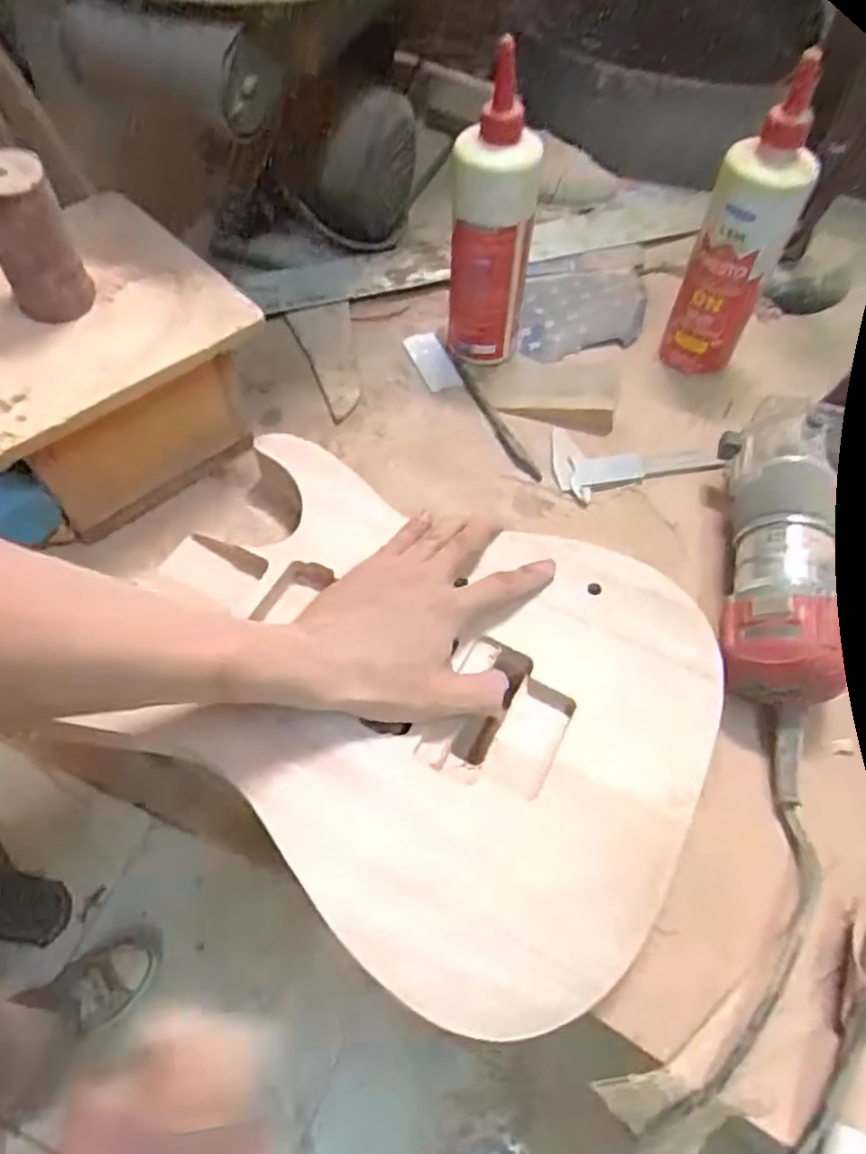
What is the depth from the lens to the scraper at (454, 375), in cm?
63.6
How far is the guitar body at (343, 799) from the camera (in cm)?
44.1
